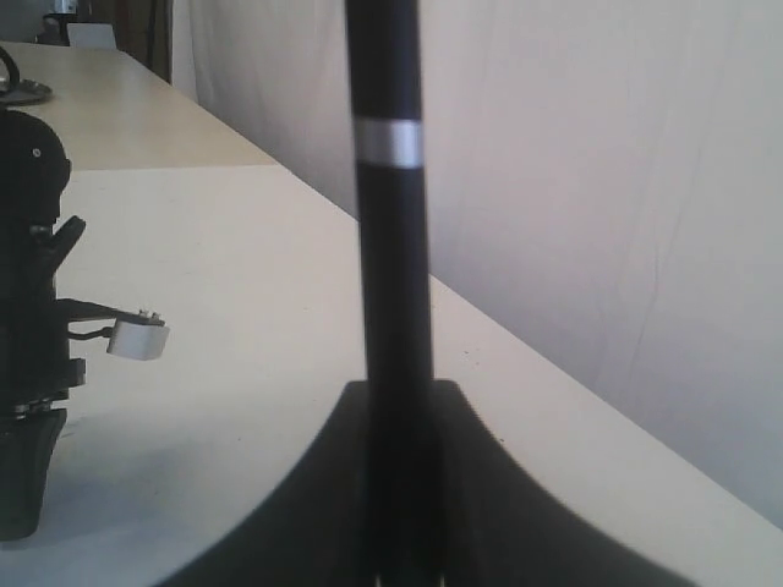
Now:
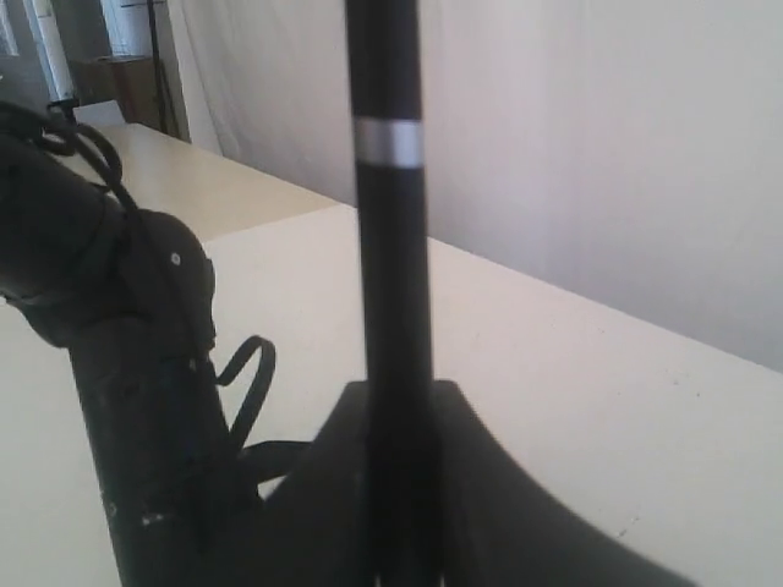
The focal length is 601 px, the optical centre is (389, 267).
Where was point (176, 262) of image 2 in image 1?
[37, 155]
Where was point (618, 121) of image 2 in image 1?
[500, 141]
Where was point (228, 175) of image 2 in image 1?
[189, 118]
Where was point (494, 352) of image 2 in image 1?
[342, 305]
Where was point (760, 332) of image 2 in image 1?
[567, 335]
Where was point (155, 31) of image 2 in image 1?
out of view
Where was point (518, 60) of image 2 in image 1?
[440, 71]
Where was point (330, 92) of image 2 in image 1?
[296, 62]
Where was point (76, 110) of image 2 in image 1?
[71, 26]
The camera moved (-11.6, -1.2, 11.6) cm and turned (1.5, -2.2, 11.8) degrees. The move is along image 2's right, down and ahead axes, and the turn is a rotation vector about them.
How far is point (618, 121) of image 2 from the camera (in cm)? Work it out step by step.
In image 1: (500, 141)
Lens distortion: small
Without the rotation = (500, 141) rotated by (-1.5, 2.2, -11.8) degrees = (497, 134)
Shift in x = 497 - 618 = -121 px
Pixels from centre = 497 - 389 = 108 px
Depth = (focal length × move right - pixels from centre × move ahead) / shift = (601 × (-11.6) - 108 × 11.6) / (-121) = (-6971.6 - 1252.8) / (-121) = -8224.4 / (-121) = 68.0 cm
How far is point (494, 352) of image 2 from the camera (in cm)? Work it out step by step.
In image 1: (342, 305)
Lens distortion: small
Without the rotation = (342, 305) rotated by (-1.5, 2.2, -11.8) degrees = (375, 327)
Shift in x = 375 - 494 = -119 px
Pixels from centre = 375 - 389 = -14 px
Depth = (focal length × move right - pixels from centre × move ahead) / shift = (601 × (-11.6) - (-14) × 11.6) / (-119) = (-6971.6 - (-162.4)) / (-119) = -6809.2 / (-119) = 57.2 cm
